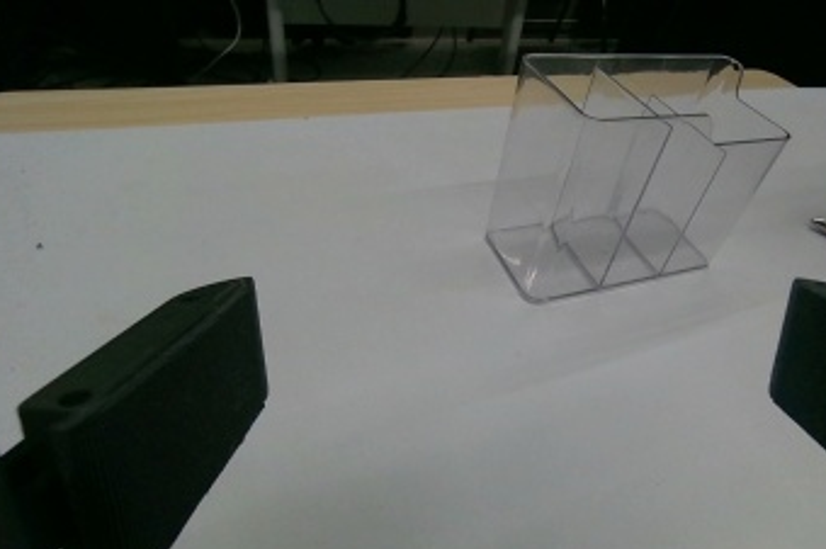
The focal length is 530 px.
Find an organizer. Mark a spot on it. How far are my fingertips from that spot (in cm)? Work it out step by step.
Where the fingertips would meet: at (530, 300), depth ≈ 11.2 cm
Organizer: at (640, 154), depth ≈ 21.8 cm
Forward = object depth − fingertip depth = 21.8 − 11.2 = 10.6 cm
Right of the fingertips ≈ 5.5 cm
Down from the fingertips ≈ -5.9 cm
Straight-line distance = √(forward² + right² + down²) = √(10.6² + 5.5² + (-5.9)²) = 13.3 cm
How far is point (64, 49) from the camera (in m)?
1.421
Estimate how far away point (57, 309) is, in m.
0.218
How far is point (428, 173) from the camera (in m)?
0.333
